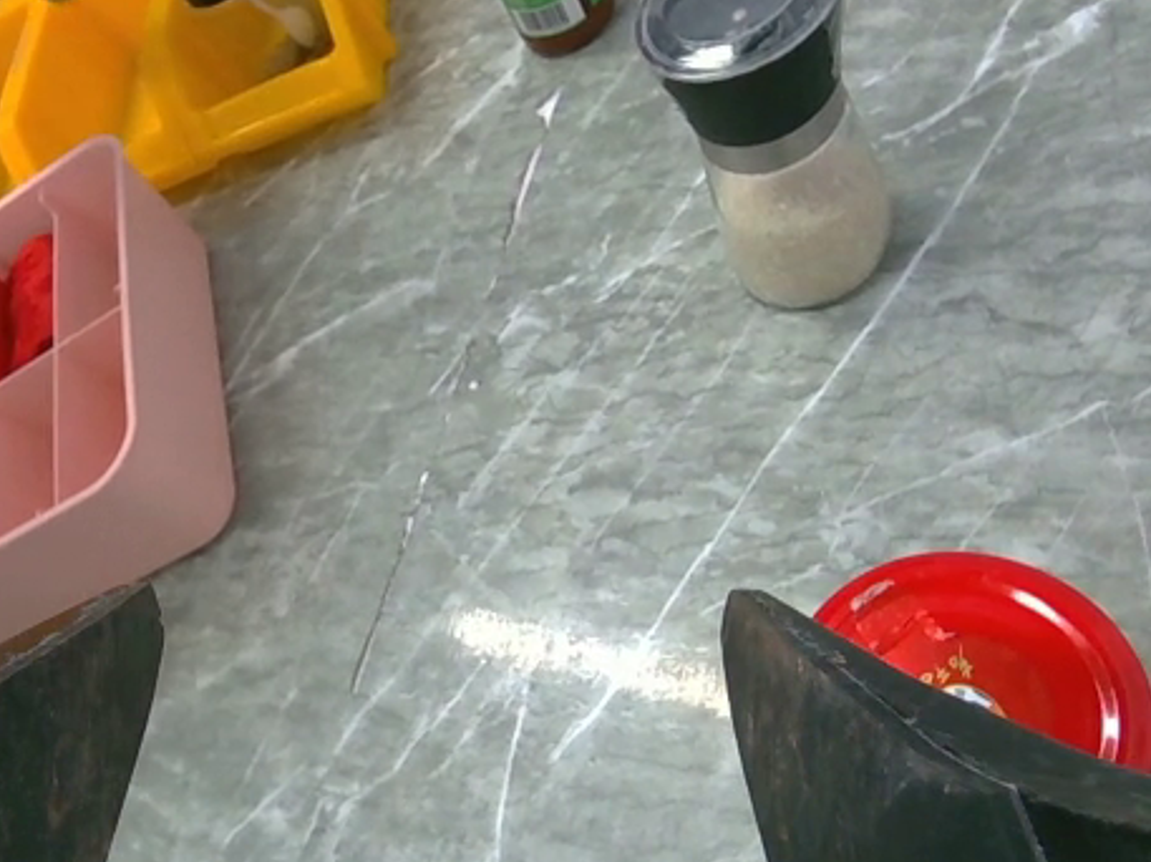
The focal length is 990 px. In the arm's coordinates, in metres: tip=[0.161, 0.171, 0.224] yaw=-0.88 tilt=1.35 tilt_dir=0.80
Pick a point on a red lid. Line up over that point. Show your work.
Red lid: pixel (996, 633)
Spot straight below the gripper: (773, 807)
Error right in the image ≈ 0.075 m
Error up in the image ≈ 0.011 m
Image right, in the arm's axes = (cos(yaw), sin(yaw)) = (cos(-0.88), sin(-0.88)) = (0.637, -0.771)
Image up, in the arm's axes = (-sin(yaw), cos(yaw)) = (0.771, 0.637)
Move = error right × image right + error up × image up = 0.075 × (0.637, -0.771) + 0.011 × (0.771, 0.637) = (0.056, -0.051) m
New position = tip + move = (0.161, 0.171) + (0.056, -0.051) = (0.217, 0.120) m
Distance to move = √(0.056² + (-0.051)²) = 0.076 m
Lined up to begin with (within 0.02 m)? 0.076 ≥ 0.02, so no
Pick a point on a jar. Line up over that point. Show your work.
Jar: pixel (739, 23)
Spot straight below the gripper: (773, 807)
Error right in the image ≈ 0.046 m, ignoring height (the point only appears left of the landing spot because of the viewpoint)
Error up in the image ≈ 0.203 m
Image right, in the arm's axes = (cos(yaw), sin(yaw)) = (cos(-0.88), sin(-0.88)) = (0.637, -0.771)
Image up, in the arm's axes = (-sin(yaw), cos(yaw)) = (0.771, 0.637)
Move = error right × image right + error up × image up = 0.046 × (0.637, -0.771) + 0.203 × (0.771, 0.637) = (0.186, 0.094) m
New position = tip + move = (0.161, 0.171) + (0.186, 0.094) = (0.347, 0.265) m
Distance to move = √(0.186² + 0.094²) = 0.208 m
Lined up to begin with (within 0.02 m)? 0.208 ≥ 0.02, so no
